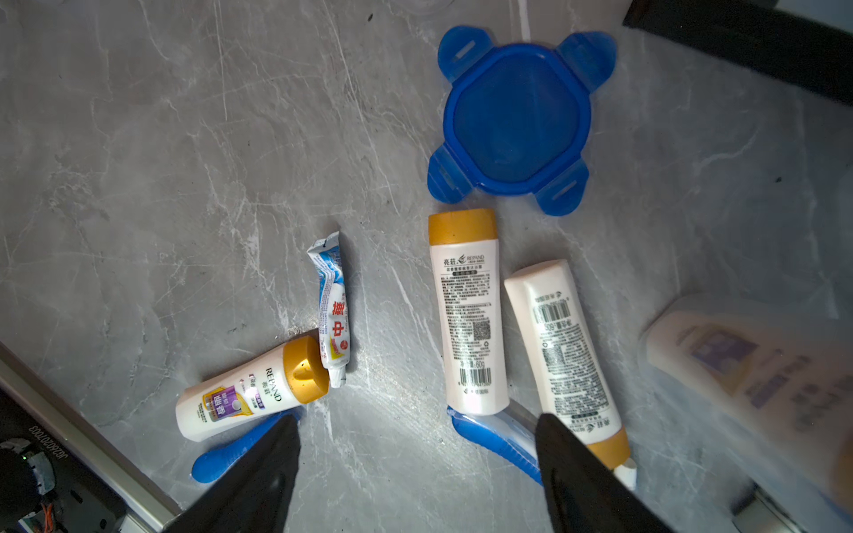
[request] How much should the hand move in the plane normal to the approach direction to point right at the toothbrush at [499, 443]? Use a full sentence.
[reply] It's 5.2 cm to the right and 9.8 cm down in the gripper's frame.
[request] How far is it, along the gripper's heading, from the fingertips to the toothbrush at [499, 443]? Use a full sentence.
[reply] The axial distance from the jaws to the toothbrush at [499, 443] is 6.2 cm.
